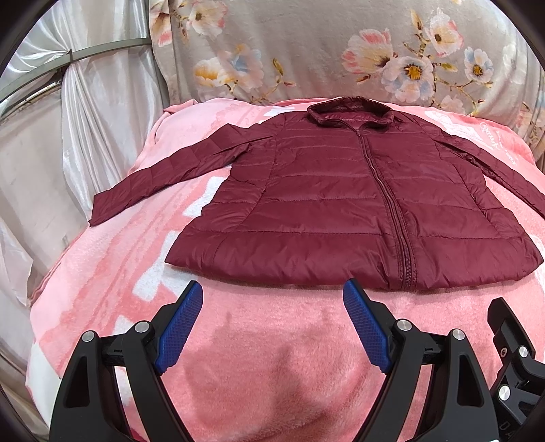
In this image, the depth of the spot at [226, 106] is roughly 624 mm.
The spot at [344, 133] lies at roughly 427 mm from the camera.
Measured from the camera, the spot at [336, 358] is 141 mm away.
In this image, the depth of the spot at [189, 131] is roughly 544 mm.
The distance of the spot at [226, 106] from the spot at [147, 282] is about 629 mm.
